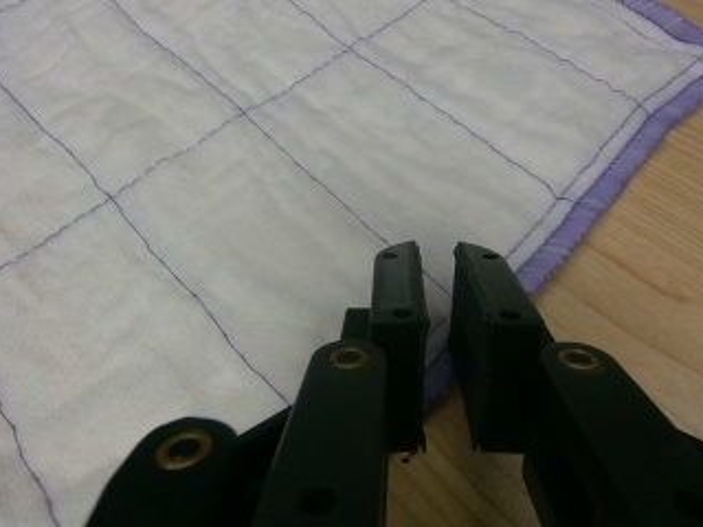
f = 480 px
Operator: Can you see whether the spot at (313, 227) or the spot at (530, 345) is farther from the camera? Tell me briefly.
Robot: The farther one is the spot at (313, 227).
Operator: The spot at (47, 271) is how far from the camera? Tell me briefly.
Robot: I'd say 12.7cm.
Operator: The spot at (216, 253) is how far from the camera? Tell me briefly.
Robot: Close to 12.6cm.
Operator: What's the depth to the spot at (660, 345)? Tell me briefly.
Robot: Approximately 10.7cm.
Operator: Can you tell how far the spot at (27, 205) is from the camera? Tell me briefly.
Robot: Depth: 13.7cm.
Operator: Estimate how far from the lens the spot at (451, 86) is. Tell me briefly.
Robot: About 15.2cm from the camera.
